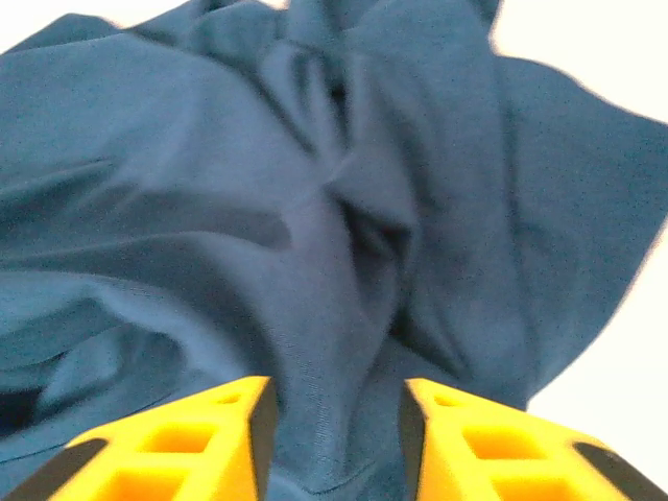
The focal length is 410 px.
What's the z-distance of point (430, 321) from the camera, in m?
Roughly 0.196 m.
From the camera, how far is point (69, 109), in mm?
Its depth is about 245 mm.
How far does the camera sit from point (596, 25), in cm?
I'd say 22.2 cm.
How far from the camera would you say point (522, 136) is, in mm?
Its depth is about 208 mm.
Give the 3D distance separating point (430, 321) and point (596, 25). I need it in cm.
Somewhere around 18.7 cm.
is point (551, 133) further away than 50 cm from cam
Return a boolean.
False
